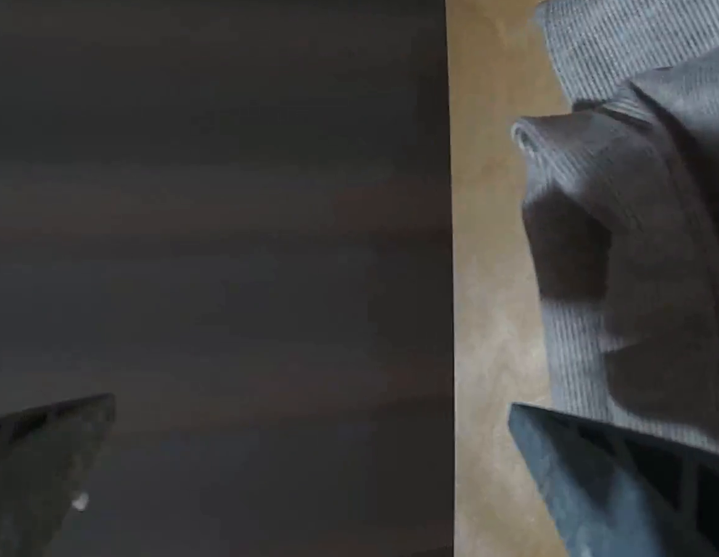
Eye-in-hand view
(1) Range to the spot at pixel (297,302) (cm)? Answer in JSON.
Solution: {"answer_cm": 74.0}
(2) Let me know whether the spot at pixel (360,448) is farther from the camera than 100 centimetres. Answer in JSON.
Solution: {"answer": false}
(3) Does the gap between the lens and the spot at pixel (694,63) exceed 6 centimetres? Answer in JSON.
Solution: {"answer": true}
